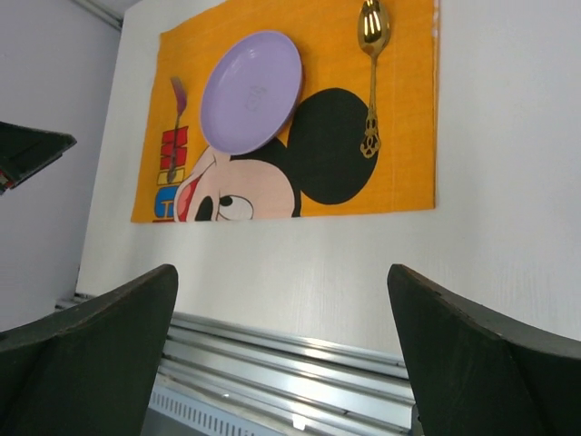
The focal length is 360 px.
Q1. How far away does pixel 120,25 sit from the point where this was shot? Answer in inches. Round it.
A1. 37 inches.

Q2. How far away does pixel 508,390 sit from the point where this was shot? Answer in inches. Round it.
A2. 3 inches.

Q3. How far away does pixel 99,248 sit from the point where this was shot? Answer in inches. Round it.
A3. 30 inches.

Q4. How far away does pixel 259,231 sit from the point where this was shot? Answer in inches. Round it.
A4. 20 inches.

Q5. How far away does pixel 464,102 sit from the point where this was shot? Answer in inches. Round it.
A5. 15 inches.

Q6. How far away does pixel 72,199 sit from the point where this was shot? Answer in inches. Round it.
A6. 33 inches.

